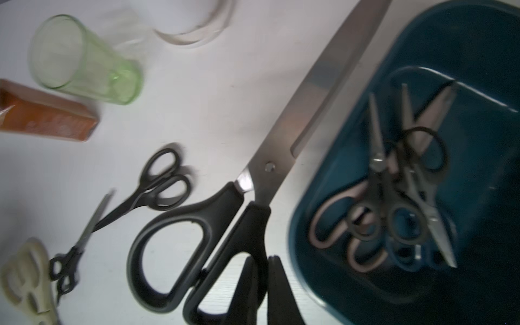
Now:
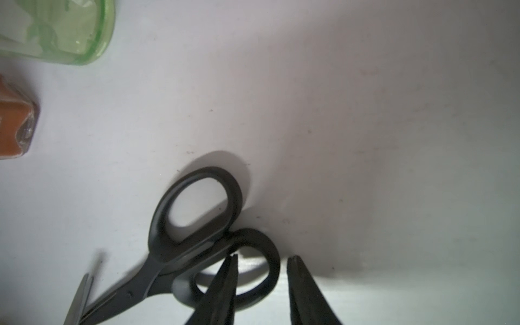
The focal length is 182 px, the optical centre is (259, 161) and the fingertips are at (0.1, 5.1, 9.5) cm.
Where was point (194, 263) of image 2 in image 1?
[157, 187]
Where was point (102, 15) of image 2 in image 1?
[138, 87]
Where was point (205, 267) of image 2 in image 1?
[161, 191]
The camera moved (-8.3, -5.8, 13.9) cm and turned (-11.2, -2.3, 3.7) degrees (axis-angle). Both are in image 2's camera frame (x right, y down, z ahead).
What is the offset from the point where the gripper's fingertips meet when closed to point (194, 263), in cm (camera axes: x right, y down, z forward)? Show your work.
In image 1: (157, 187)
Lens distortion: small
With the camera's turn undone = (157, 187) rotated by (11.2, 2.3, -3.7) degrees = (168, 157)
Disparity in y = 157 - 263 = -106 px
Pixels from centre = 157 - 161 = -4 px
Depth = (focal length × move down - pixels from centre × move ahead) / disparity = (182 × (-5.8) - (-4) × 13.9) / (-106) = (-1055.6 - (-55.6)) / (-106) = -1000 / (-106) = 9.4 cm
Right of the camera ≈ -3.3 cm
Down from the camera ≈ 4.9 cm
From the fingertips = (right, down, depth) - fingertips = (-3.3, 4.9, 9.4) - (0.1, 5.1, 9.5) = (-3.4, -0.2, -0.1) cm
Would closing now pinch that exact spot? maybe
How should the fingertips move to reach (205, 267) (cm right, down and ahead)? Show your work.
In image 1: (161, 191)
Lens distortion: small
With the camera's turn undone = (161, 191) rotated by (11.2, 2.3, -3.7) degrees = (173, 161)
Disparity in y = 161 - 267 = -106 px
Pixels from centre = 161 - 161 = 0 px
Depth = (focal length × move down - pixels from centre × move ahead) / disparity = (182 × (-5.8) - 0 × 13.9) / (-106) = (-1055.6 - 0) / (-106) = -1055.6 / (-106) = 10.0 cm
Right of the camera ≈ -3.0 cm
Down from the camera ≈ 5.5 cm
From the fingertips = (right, down, depth) - fingertips = (-3.0, 5.5, 10.0) - (0.1, 5.1, 9.5) = (-3.1, 0.4, 0.5) cm
Would closing now pinch that exact spot? maybe
